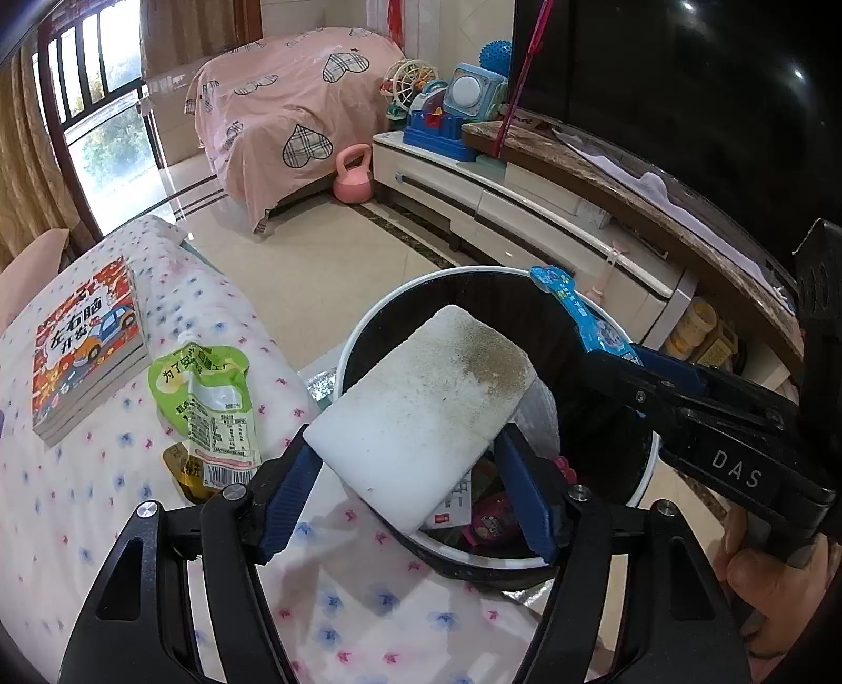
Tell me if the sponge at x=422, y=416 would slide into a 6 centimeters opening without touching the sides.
yep
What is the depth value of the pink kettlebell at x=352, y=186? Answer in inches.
48.3
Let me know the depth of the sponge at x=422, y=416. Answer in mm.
99
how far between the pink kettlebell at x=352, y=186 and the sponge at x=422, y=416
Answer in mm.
1337
